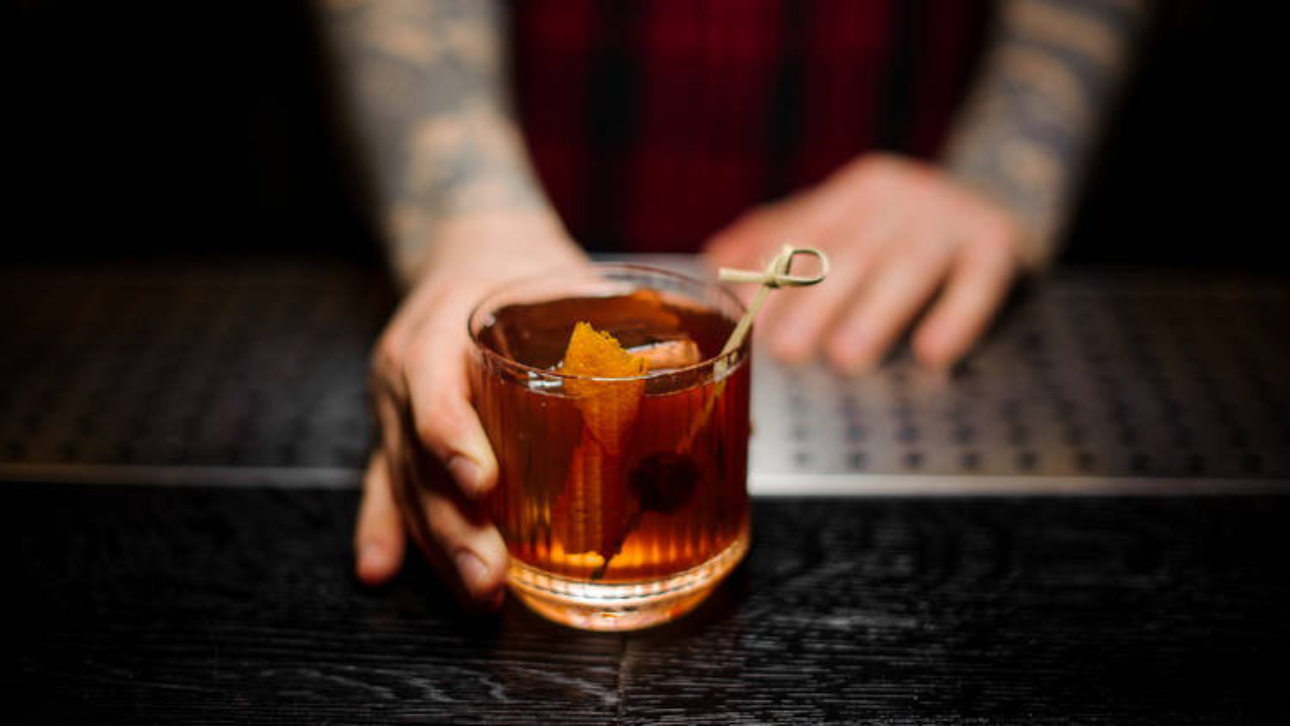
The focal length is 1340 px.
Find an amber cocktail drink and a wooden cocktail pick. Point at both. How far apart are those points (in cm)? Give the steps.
Amber cocktail drink: at (614, 441), depth ~ 37.4 cm
Wooden cocktail pick: at (678, 465), depth ~ 38.2 cm
Offset in the image plane ~ 1.9 cm
Depth offset = 38.2 - 37.4 = 0.8 cm
Straight-line distance = sqrt(offset in the image plane**2 + depth offset**2) = sqrt(1.9**2 + 0.8**2) = 2.1 cm
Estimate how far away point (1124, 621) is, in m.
0.419
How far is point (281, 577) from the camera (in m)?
0.442
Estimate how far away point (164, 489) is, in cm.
49.2
